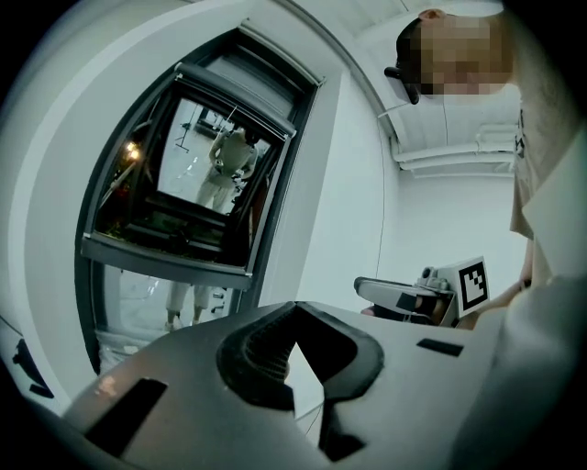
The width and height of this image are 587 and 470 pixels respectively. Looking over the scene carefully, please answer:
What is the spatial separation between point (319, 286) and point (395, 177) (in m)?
1.659

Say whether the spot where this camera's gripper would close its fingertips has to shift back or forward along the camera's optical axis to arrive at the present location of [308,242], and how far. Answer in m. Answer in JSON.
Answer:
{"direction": "forward", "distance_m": 0.365}

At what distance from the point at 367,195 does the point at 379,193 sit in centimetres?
26.2

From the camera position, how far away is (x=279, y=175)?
68.6cm

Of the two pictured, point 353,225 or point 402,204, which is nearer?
point 353,225

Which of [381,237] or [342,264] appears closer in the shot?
[342,264]

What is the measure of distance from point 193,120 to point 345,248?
1.216 m

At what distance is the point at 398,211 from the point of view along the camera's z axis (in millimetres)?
1398

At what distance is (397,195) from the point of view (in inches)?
54.71

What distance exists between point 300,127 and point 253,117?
0.950 ft

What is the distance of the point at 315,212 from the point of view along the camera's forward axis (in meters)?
0.488

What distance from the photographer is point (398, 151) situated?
1273mm

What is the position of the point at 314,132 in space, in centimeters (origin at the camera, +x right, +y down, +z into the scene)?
(10.5, -55.0, 64.6)

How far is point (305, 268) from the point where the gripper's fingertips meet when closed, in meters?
0.363

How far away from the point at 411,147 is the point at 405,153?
186 mm

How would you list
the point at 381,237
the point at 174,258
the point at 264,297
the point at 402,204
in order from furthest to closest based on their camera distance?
the point at 402,204, the point at 381,237, the point at 264,297, the point at 174,258

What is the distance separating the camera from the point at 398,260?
1435mm

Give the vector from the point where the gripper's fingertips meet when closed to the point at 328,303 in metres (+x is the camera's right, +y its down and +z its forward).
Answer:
(0.143, 0.249, 0.456)

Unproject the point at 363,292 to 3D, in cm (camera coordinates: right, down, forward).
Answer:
(9.4, 7.9, 17.1)

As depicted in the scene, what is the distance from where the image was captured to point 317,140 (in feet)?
1.961

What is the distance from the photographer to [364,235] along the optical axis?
75.9cm

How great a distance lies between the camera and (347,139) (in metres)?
0.615

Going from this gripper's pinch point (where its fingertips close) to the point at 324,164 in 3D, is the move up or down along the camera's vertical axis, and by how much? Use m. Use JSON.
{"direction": "up", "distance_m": 0.334}

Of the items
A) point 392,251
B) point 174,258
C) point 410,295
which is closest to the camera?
point 410,295

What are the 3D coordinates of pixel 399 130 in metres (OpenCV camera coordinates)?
(1.139, -1.132, 1.081)

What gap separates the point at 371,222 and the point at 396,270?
41.83 inches

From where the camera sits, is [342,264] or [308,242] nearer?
[308,242]
